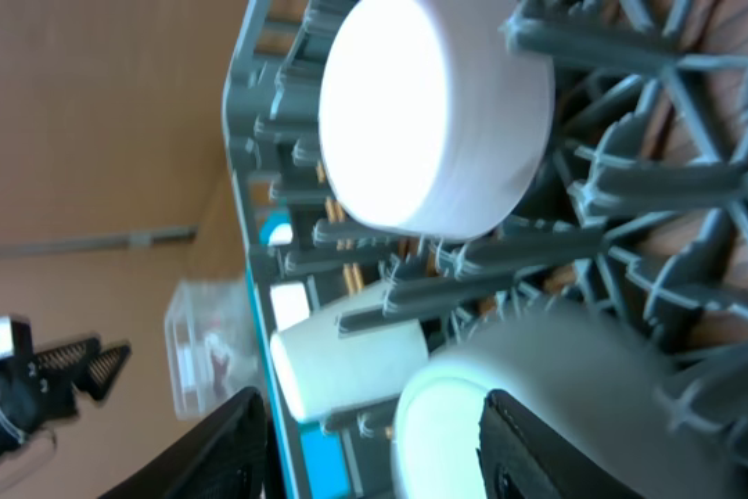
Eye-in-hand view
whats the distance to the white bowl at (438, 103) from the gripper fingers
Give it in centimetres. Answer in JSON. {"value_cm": 10.4}
